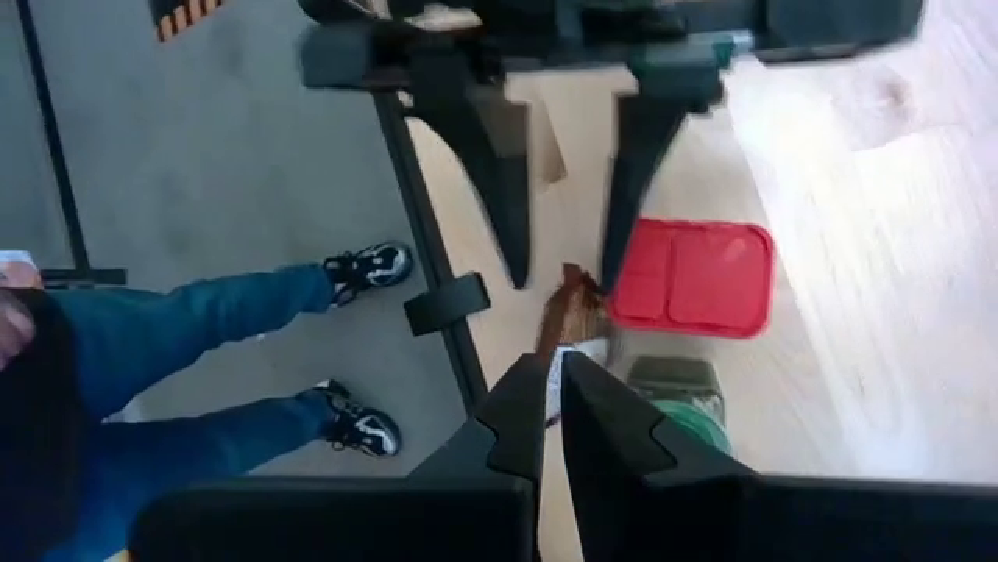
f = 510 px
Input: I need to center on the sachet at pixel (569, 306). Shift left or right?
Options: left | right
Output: right
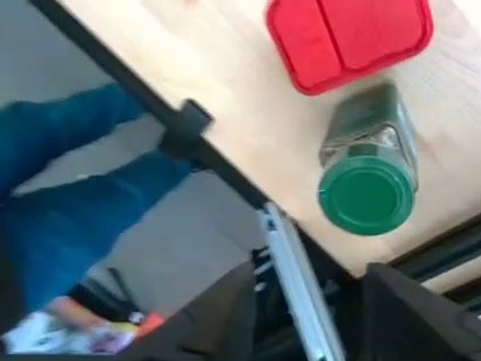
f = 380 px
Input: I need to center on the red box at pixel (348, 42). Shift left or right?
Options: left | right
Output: right
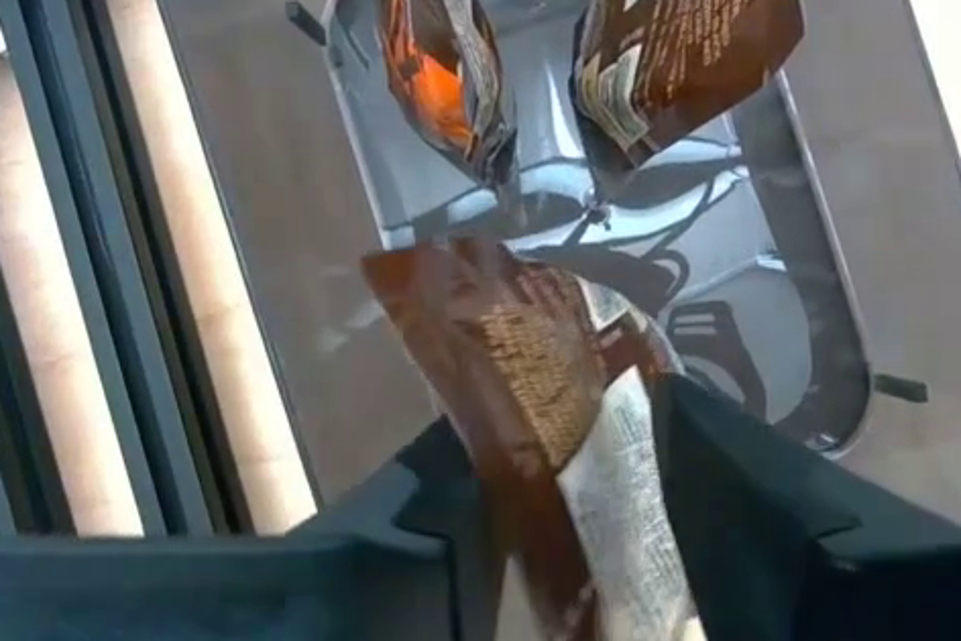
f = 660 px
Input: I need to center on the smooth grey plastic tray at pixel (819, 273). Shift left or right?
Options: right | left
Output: right
